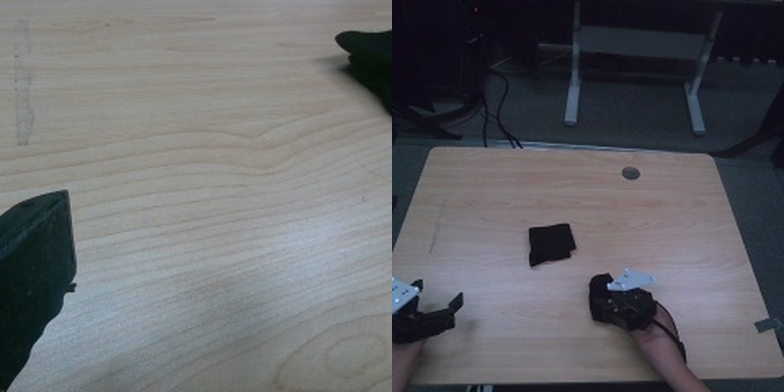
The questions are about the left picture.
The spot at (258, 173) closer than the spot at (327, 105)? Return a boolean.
True

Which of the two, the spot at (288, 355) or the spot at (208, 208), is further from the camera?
The spot at (208, 208)

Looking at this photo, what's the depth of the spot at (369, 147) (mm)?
205 millimetres

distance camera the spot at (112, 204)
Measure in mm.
160 millimetres

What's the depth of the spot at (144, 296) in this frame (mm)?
131 millimetres

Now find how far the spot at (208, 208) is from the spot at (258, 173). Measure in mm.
37 millimetres

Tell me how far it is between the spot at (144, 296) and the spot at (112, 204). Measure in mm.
47 millimetres

